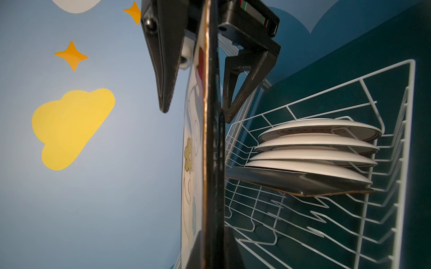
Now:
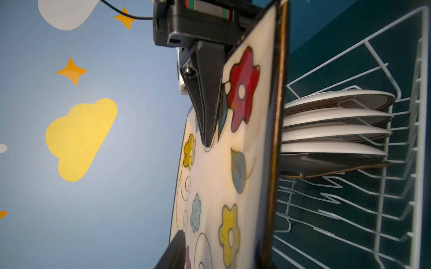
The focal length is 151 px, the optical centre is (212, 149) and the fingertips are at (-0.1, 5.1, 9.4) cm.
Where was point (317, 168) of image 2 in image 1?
[314, 188]
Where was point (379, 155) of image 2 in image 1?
[365, 182]
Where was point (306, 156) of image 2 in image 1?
[304, 176]
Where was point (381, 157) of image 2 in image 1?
[365, 184]
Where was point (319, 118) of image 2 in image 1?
[315, 141]
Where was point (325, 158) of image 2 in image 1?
[319, 179]
